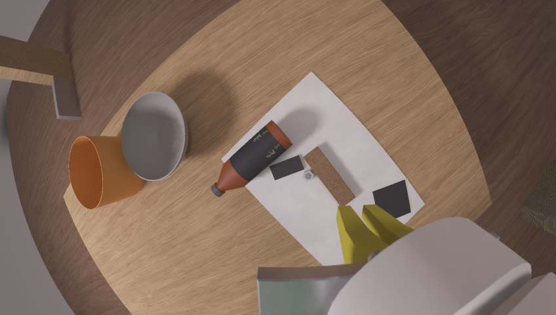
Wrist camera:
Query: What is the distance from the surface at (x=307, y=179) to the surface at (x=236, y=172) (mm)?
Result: 145 mm
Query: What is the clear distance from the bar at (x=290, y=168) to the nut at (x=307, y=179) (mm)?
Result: 5 mm
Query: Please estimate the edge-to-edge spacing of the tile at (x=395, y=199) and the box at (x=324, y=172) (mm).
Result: 41 mm
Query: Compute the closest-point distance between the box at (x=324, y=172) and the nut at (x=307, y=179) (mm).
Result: 4 mm
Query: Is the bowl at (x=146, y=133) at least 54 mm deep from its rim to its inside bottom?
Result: Yep
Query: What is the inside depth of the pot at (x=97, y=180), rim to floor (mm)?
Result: 146 mm
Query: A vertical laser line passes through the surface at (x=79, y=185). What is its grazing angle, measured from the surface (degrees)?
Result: 0°
